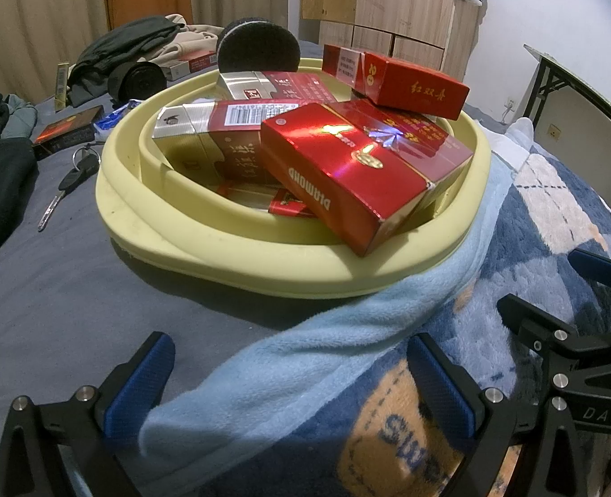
> How far does the camera sit from the black roll at [137, 78]?
Estimated at 0.214 m.
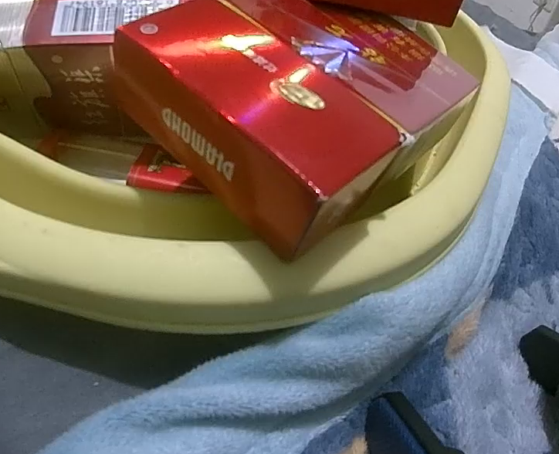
> How far does the camera sit from the DIAMOND pack at [269, 125]?
Estimated at 0.082 m.
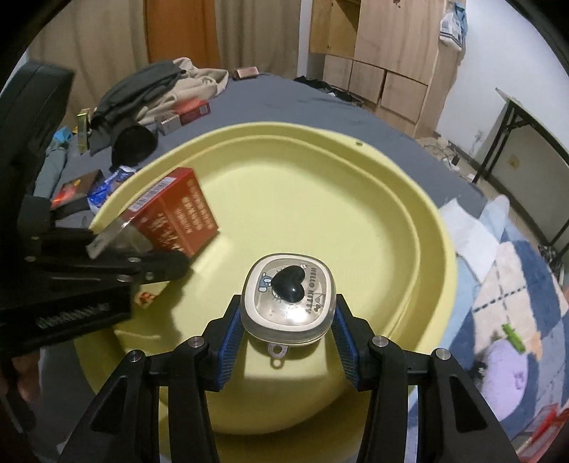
> How far does the camera sit from the small square Hello Kitty case at [288, 299]?
Estimated at 0.096 m.
